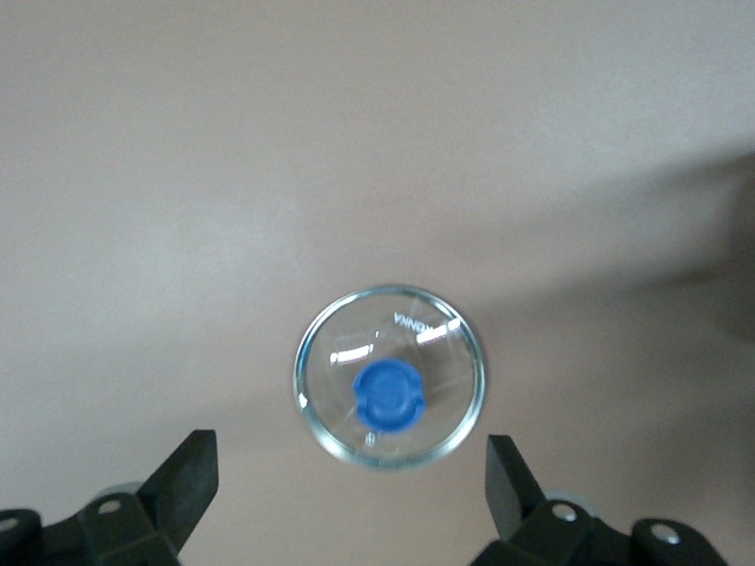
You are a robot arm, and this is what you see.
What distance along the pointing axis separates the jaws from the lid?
20.7 centimeters
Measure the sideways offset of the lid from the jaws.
1.7 centimeters to the right
